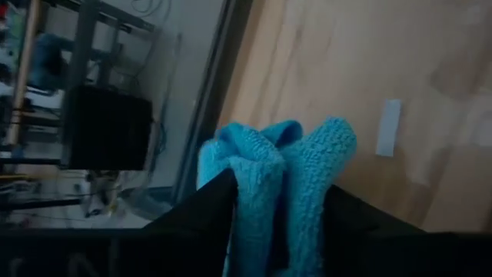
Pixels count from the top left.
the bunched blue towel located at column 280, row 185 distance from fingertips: 0.026 m.
